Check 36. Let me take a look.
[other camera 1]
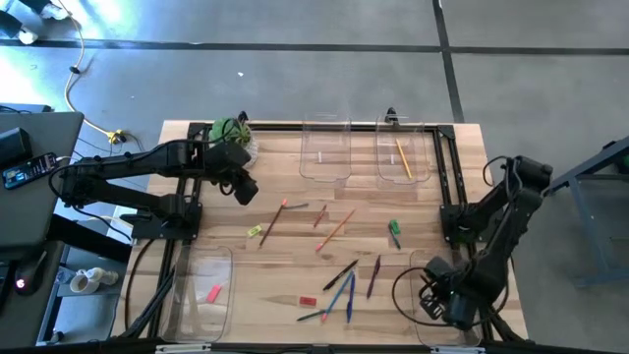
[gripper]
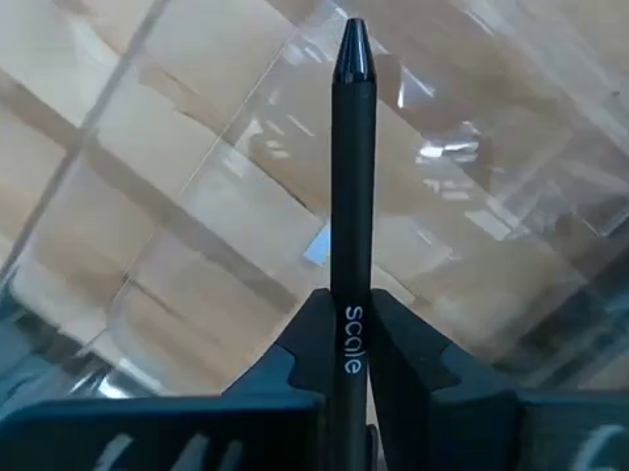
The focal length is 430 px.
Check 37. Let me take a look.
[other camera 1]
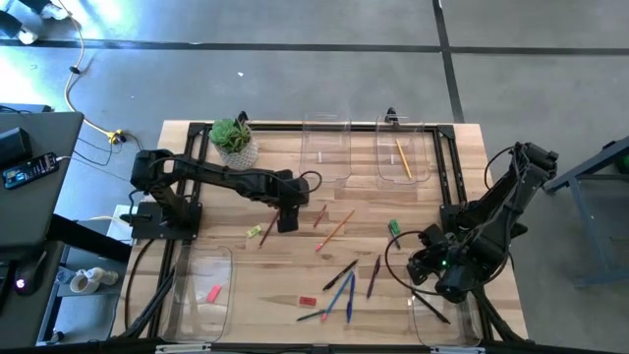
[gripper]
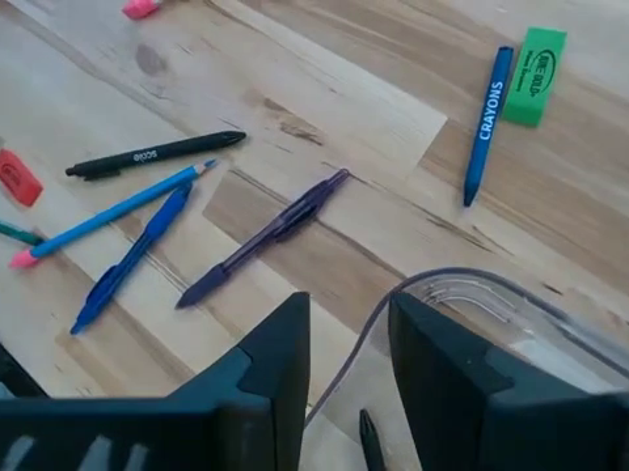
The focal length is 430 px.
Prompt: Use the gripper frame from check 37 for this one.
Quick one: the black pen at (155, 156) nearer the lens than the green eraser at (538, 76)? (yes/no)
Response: no

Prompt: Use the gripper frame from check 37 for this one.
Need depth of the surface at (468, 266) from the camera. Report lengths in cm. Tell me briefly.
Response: The depth of the surface at (468, 266) is 23.4 cm.

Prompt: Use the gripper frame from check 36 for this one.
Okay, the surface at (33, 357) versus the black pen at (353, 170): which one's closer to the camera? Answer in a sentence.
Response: Comparing how far the surface at (33, 357) and the black pen at (353, 170) are from the camera, the nearer is the black pen at (353, 170).

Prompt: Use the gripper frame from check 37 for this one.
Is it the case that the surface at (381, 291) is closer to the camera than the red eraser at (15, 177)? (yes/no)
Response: yes

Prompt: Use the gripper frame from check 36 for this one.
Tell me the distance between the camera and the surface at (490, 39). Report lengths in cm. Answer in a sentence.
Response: The image puts the surface at (490, 39) at a depth of 15.6 cm.

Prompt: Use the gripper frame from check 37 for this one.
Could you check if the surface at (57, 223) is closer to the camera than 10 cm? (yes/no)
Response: no

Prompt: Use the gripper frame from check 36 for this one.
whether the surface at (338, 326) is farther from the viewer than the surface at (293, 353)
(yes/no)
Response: yes

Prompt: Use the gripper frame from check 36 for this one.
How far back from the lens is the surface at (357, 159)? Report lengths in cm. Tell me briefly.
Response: The camera depth at the surface at (357, 159) is 9.4 cm.

